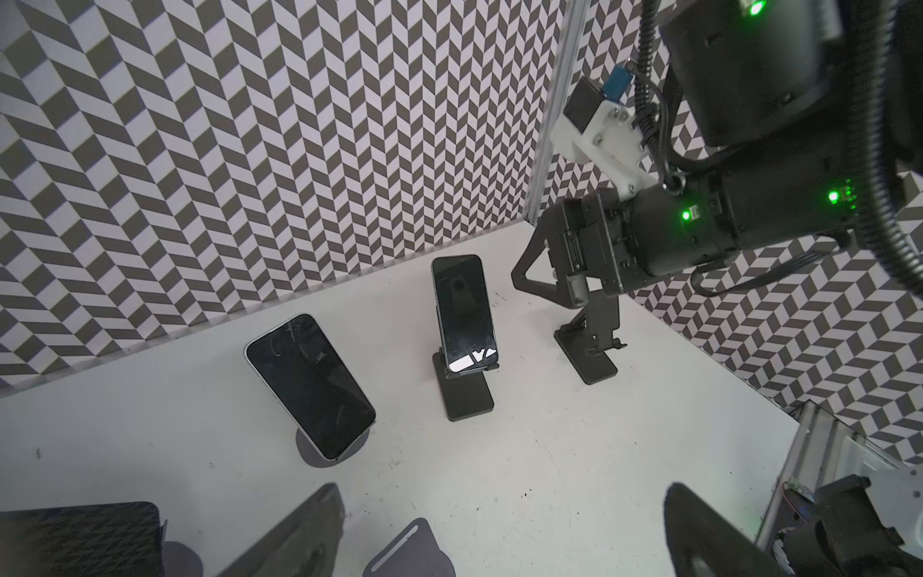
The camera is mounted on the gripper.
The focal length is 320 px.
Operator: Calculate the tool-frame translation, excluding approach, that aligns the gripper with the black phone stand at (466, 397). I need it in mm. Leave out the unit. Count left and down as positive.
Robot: +34, +236
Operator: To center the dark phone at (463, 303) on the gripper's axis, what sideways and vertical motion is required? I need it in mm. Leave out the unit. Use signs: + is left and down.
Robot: +35, +105
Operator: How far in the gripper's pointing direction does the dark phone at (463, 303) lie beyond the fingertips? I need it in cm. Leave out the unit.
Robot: 33.2
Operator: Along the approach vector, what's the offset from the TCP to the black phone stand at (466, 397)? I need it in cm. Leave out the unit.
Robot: 30.7
